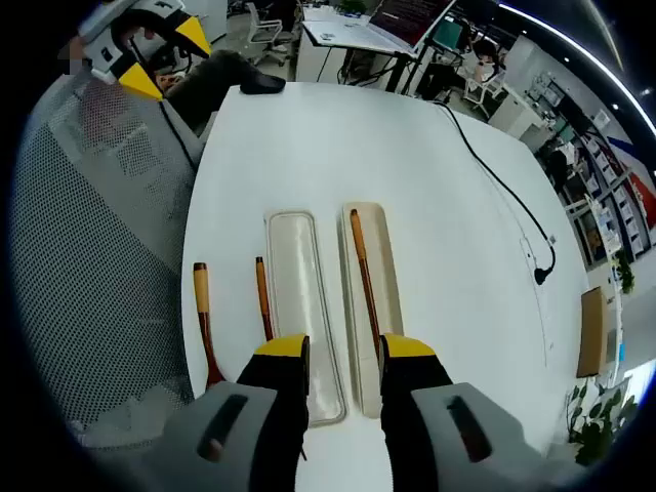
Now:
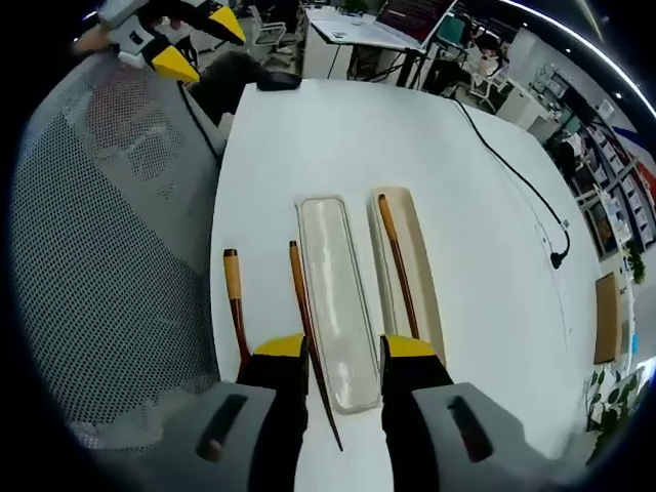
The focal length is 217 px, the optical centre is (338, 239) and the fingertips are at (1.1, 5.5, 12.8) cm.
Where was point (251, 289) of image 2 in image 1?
[218, 303]
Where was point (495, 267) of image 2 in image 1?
[472, 283]
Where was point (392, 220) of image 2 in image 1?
[362, 237]
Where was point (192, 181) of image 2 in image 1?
[171, 186]
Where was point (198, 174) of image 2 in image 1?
[177, 179]
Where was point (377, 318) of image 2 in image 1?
[340, 334]
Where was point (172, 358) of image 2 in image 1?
[149, 359]
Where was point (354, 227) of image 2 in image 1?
[322, 243]
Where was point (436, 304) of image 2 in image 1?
[400, 321]
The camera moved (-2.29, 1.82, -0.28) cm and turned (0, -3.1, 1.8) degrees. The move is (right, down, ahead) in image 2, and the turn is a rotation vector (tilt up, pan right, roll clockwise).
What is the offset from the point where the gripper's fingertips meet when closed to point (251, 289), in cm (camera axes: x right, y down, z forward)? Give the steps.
Match in image 1: (218, 303)
Lens distortion: too large to triangulate
Depth ~ 20.2 cm
Right of the camera ~ -8.8 cm
Down from the camera ~ 5.0 cm
Offset = (right, down, depth) - fingertips = (-8.8, 5.0, 20.2) - (1.1, 5.5, 12.8) = (-9.9, -0.5, 7.4) cm
Between the fingers? no
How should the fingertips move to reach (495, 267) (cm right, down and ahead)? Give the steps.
Match in image 1: (472, 283)
Lens distortion: too large to triangulate
Depth ~ 25.9 cm
Right of the camera ~ 23.2 cm
Down from the camera ~ 4.0 cm
Offset = (right, down, depth) - fingertips = (23.2, 4.0, 25.9) - (1.1, 5.5, 12.8) = (22.1, -1.5, 13.1) cm
Between the fingers? no
